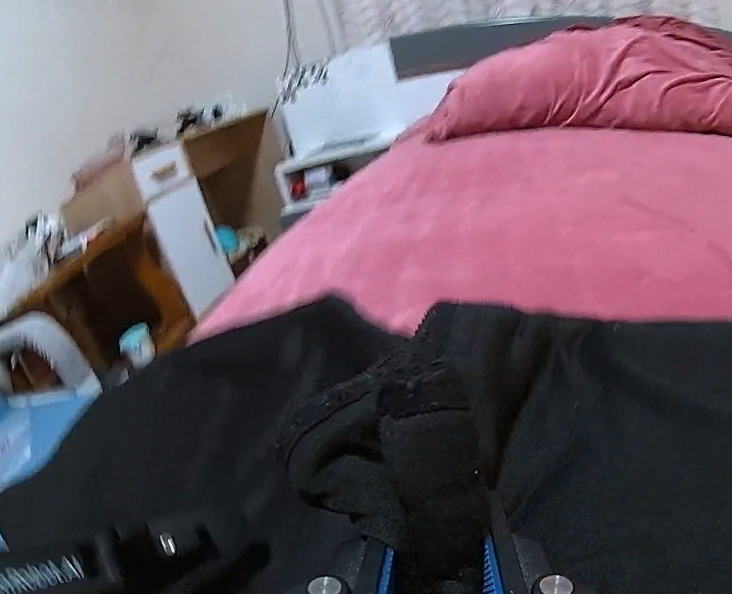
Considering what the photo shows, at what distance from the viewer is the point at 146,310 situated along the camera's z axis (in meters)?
1.347

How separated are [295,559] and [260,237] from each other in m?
1.951

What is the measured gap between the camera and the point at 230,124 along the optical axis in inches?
72.26

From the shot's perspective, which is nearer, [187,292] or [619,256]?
[619,256]

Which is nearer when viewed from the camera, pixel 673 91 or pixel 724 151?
pixel 724 151

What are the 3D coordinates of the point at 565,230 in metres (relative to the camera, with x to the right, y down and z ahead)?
(0.185, -0.070, 0.379)

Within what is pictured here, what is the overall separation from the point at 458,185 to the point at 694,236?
1.134 ft

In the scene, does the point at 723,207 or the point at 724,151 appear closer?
the point at 723,207

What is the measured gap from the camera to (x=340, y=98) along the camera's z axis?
179.8 centimetres

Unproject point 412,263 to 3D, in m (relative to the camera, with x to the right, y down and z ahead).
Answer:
(0.041, -0.030, 0.389)

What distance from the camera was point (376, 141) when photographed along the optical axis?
1.687 metres

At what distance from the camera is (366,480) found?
3.78 inches

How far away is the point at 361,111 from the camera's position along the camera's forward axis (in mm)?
1804

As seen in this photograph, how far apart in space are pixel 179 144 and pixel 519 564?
1.717 m

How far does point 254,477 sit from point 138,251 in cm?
128.4

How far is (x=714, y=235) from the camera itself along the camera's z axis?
309 millimetres

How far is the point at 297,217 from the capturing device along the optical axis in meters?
1.750

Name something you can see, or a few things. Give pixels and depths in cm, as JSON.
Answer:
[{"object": "bunched duvet", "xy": [666, 82], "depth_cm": 80.2}, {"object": "side furniture", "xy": [108, 279], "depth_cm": 137.1}]
